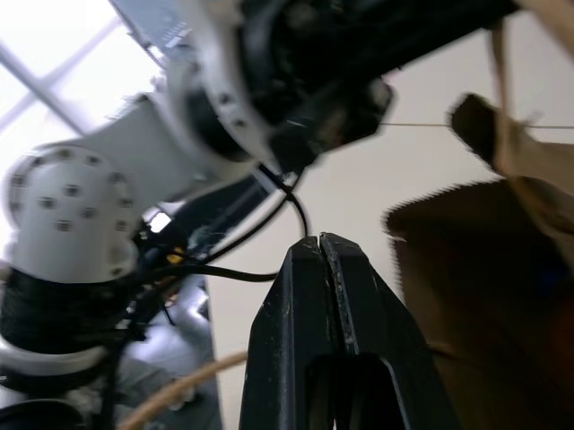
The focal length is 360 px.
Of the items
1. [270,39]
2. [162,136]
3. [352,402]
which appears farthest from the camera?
[162,136]

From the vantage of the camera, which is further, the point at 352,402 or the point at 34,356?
the point at 34,356

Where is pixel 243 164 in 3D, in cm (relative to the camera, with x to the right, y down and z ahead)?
(-1.9, -2.4, 17.6)

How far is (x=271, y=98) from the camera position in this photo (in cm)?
12.7

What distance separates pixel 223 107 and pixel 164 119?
46 mm

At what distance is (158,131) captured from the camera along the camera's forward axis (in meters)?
0.167

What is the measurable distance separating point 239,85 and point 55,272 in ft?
0.399

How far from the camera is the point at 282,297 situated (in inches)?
2.73

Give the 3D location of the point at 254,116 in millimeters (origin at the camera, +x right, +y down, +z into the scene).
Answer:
(-10, -36, 131)

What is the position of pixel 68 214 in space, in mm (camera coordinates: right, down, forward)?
(-96, 1, 158)

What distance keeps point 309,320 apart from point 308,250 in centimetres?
2.2

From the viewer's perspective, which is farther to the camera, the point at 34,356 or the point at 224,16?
the point at 34,356

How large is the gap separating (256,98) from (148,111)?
2.57 inches

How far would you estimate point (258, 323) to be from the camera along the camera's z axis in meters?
0.065

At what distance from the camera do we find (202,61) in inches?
5.30

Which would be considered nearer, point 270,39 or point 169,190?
point 270,39

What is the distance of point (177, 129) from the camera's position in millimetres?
158

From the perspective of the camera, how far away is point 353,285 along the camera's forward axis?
0.068m

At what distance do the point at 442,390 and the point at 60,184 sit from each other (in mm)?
166

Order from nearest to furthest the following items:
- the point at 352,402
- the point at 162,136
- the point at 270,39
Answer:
the point at 352,402
the point at 270,39
the point at 162,136

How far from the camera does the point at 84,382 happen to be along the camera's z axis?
20.5cm

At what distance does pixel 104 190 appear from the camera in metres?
0.163
